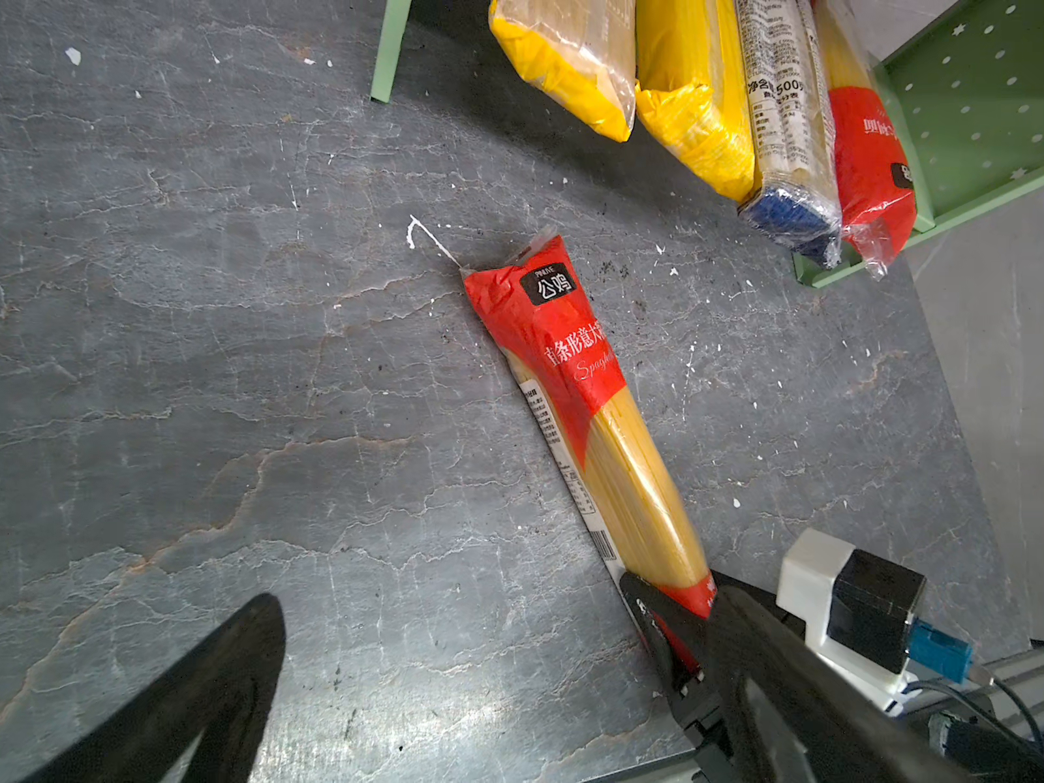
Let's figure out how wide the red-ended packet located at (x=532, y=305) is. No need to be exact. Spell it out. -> sixty-four millimetres
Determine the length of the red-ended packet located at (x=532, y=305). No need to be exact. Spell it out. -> two hundred thirteen millimetres
